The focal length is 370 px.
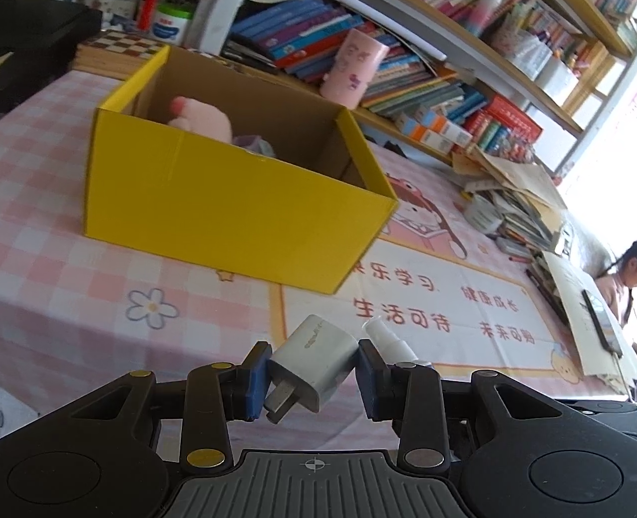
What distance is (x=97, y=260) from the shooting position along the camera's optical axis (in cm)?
25.5

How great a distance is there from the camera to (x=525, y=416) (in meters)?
0.076

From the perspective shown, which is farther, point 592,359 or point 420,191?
point 420,191

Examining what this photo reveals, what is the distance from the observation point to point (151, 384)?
0.086 m

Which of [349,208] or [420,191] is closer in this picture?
[349,208]

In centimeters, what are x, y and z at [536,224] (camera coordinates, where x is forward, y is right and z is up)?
(74.0, 49.3, 7.9)

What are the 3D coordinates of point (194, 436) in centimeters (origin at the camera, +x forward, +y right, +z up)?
(6.5, -2.4, -3.5)

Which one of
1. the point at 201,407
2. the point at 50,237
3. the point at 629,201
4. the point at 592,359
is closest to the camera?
the point at 201,407

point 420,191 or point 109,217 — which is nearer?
point 109,217

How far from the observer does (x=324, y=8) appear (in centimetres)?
64.9

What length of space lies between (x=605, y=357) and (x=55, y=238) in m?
0.789

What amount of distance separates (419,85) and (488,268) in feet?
1.522

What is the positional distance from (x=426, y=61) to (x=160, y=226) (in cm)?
73.1

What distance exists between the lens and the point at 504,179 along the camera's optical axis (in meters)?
0.718

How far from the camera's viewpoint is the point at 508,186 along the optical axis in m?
0.711

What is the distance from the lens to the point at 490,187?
0.760m

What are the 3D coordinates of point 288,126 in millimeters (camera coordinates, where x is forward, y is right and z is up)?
(438, -37, 163)

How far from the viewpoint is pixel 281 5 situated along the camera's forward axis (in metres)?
0.635

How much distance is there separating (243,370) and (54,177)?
317 mm

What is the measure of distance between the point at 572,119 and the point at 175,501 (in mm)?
1090

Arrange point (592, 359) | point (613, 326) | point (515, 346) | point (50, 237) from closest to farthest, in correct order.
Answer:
point (50, 237) → point (515, 346) → point (592, 359) → point (613, 326)

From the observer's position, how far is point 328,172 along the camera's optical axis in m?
0.431

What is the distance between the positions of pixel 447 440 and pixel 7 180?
38.6 cm
